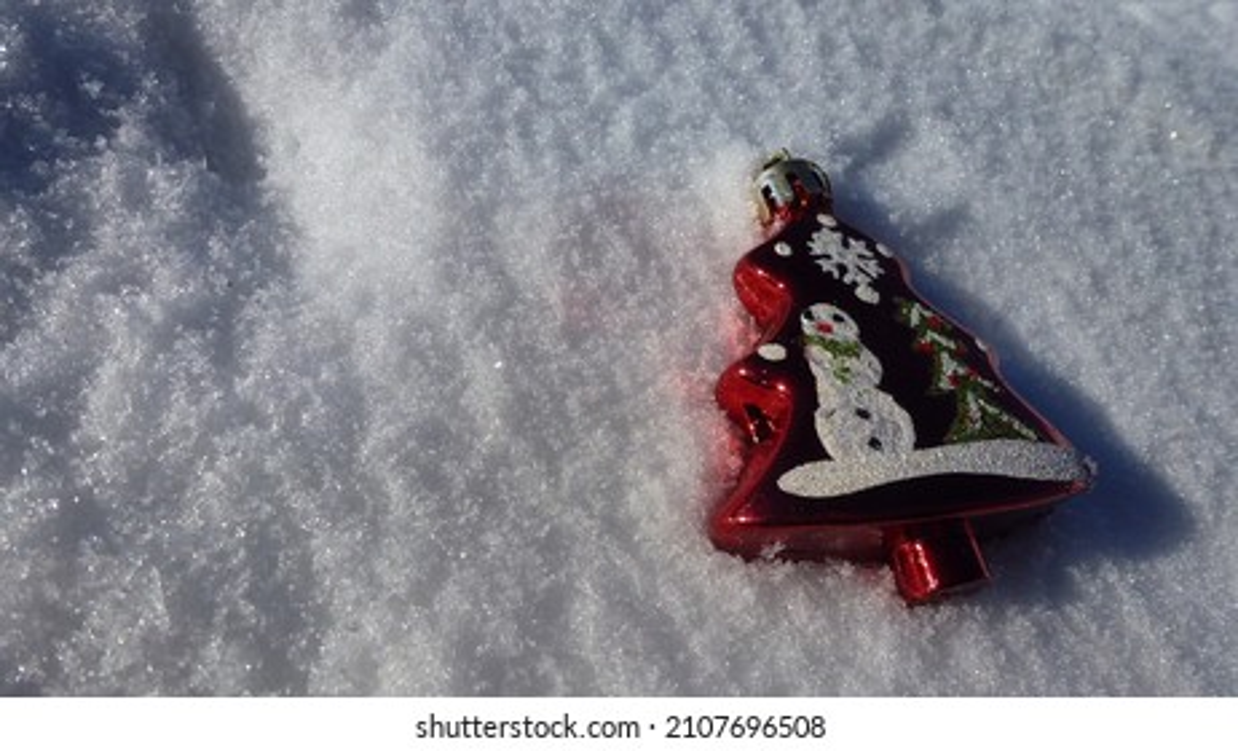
Operator: Depth reading at the surface at column 1180, row 521?
A) 58.0 centimetres
B) 27.2 centimetres
C) 39.7 centimetres
D) 18.6 centimetres
Robot: C) 39.7 centimetres
Operator: How far is the ornament cap from me, looking through this camera?
A) 41.9 centimetres
B) 21.9 centimetres
C) 80.5 centimetres
D) 11.4 centimetres
Robot: A) 41.9 centimetres
Operator: Work out whether the surface at column 1046, row 618 or the surface at column 909, row 143 is the more distant one.
A) the surface at column 1046, row 618
B) the surface at column 909, row 143
Robot: B) the surface at column 909, row 143
Operator: how far away is the red christmas tree ornament at column 872, row 411 from the camera in this shot
A) 134.1 centimetres
B) 252.3 centimetres
C) 37.9 centimetres
D) 71.3 centimetres
Robot: C) 37.9 centimetres
